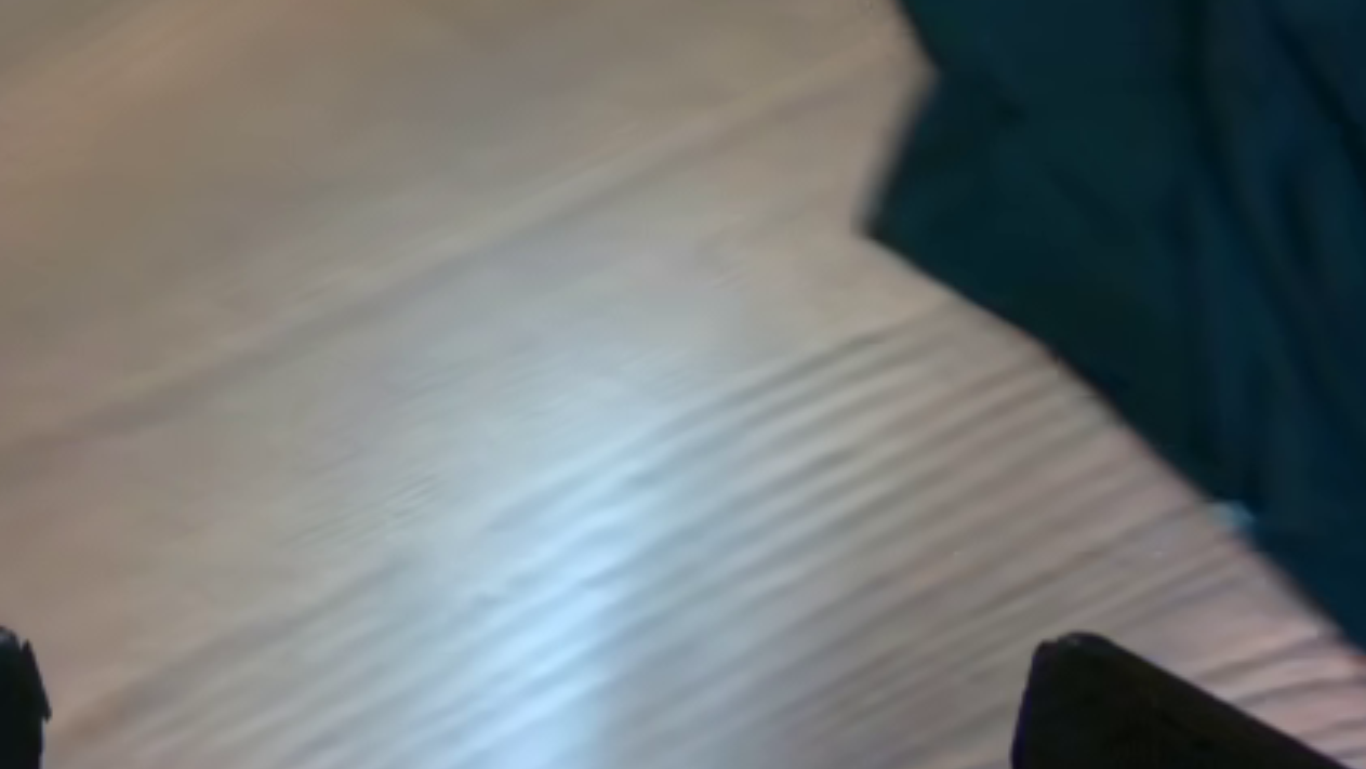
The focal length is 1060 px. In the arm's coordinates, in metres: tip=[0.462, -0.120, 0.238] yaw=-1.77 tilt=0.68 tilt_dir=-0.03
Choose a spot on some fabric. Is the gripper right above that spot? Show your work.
Fabric: pixel (1234, 173)
Where the gripper would land: (634, 600)
Offset right in the picture ≈ 0.189 m
Offset up in the picture ≈ 0.130 m
Picture right, in the arm's axes = (cos(yaw), sin(yaw)) = (cos(-1.77), sin(-1.77)) = (-0.198, -0.980)
Picture up, in the arm's axes = (-sin(yaw), cos(yaw)) = (0.980, -0.198)
Move = offset right · picture right + offset up · picture up = 0.189 · (-0.198, -0.980) + 0.130 · (0.980, -0.198) = (0.090, -0.211) m
Goal = tip + move = (0.462, -0.120) + (0.090, -0.211) = (0.552, -0.331) m
Length of the move = √(0.090² + (-0.211)²) = 0.229 m
Lined up (within 0.02 m)? 0.229 ≥ 0.02, so no
